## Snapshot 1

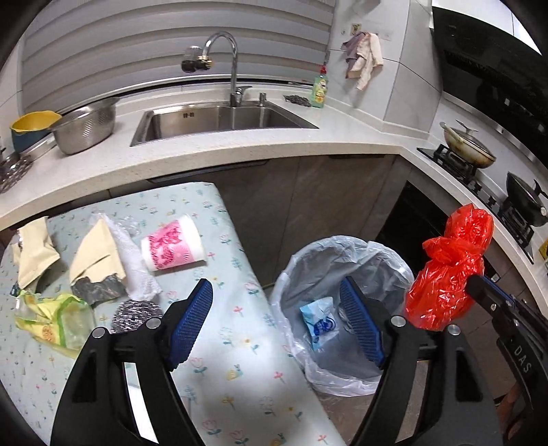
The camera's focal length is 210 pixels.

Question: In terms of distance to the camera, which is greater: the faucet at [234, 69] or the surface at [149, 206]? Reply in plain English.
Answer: Ranking the faucet at [234, 69] and the surface at [149, 206] by depth, the farther comes out as the faucet at [234, 69].

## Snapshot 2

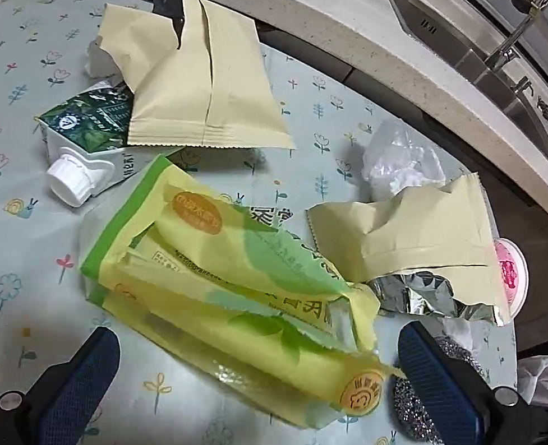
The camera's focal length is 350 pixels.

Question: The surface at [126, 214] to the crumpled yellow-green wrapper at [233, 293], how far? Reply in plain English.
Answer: A string stretched from the surface at [126, 214] to the crumpled yellow-green wrapper at [233, 293] would measure 5.5cm.

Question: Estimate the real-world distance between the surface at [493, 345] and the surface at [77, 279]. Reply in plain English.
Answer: From the surface at [493, 345] to the surface at [77, 279] it is 35.6cm.

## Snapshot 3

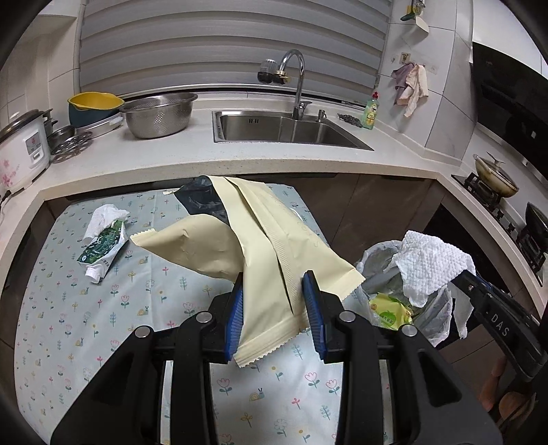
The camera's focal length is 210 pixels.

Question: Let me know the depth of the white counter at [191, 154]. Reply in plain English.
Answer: The distance between the lens and the white counter at [191, 154] is 47.4cm.

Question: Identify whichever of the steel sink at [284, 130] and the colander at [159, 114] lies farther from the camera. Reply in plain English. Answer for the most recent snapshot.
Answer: From the camera's viewpoint, the farther of the steel sink at [284, 130] and the colander at [159, 114] is the steel sink.

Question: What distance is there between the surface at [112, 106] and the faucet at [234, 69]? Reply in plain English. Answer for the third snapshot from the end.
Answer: Taking depth into account, the surface at [112, 106] and the faucet at [234, 69] are 48.8cm apart.

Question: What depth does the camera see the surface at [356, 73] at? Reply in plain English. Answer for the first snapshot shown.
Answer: From the lens, the surface at [356, 73] is about 75.3cm away.

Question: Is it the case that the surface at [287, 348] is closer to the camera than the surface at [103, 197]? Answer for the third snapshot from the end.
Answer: yes

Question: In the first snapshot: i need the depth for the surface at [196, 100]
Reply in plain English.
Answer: The z-distance from the camera to the surface at [196, 100] is 78.2cm.

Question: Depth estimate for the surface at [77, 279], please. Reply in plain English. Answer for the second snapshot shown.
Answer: The z-distance from the camera to the surface at [77, 279] is 16.2cm.

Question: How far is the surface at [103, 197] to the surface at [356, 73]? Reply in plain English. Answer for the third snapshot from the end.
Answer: The distance of the surface at [103, 197] from the surface at [356, 73] is about 108.1cm.

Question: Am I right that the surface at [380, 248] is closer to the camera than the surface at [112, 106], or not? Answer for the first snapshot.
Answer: yes

